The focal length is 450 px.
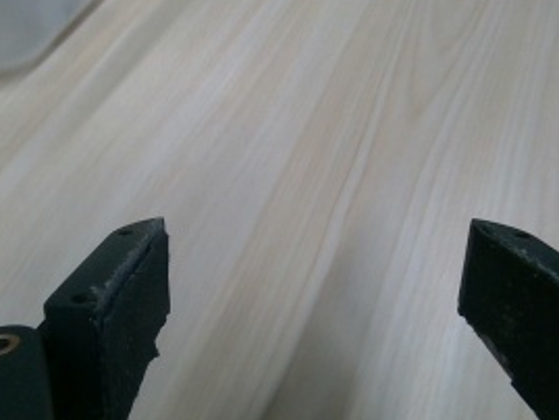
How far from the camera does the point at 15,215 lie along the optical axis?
0.462 feet

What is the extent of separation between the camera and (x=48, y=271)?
0.442ft

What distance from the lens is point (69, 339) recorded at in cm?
6.5

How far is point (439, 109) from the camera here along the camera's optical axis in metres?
0.184

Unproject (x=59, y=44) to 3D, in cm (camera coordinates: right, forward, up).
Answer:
(-8.5, 17.3, 6.4)

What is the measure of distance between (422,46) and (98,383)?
18.8cm

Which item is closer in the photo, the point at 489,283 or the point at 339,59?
the point at 489,283

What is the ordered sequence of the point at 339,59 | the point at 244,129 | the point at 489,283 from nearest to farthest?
the point at 489,283 < the point at 244,129 < the point at 339,59

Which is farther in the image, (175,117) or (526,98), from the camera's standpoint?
(526,98)

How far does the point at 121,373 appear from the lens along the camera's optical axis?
0.235 ft

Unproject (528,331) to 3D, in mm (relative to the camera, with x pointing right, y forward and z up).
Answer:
(40, 73, -20)

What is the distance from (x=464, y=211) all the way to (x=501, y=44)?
0.308 ft

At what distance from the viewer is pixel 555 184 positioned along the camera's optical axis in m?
0.174

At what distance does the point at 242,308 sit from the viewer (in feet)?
0.450

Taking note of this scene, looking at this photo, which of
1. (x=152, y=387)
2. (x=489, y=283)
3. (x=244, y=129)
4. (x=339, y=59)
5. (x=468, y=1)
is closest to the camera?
(x=489, y=283)

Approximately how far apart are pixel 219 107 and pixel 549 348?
0.134m

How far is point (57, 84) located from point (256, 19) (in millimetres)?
85

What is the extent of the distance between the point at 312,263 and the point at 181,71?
0.297 ft

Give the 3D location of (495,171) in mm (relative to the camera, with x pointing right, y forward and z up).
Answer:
(83, 173, 15)

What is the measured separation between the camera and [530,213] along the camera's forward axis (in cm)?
16.6

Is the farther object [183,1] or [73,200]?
[183,1]

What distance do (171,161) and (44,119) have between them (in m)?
0.047

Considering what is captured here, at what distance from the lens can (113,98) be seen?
0.166 metres
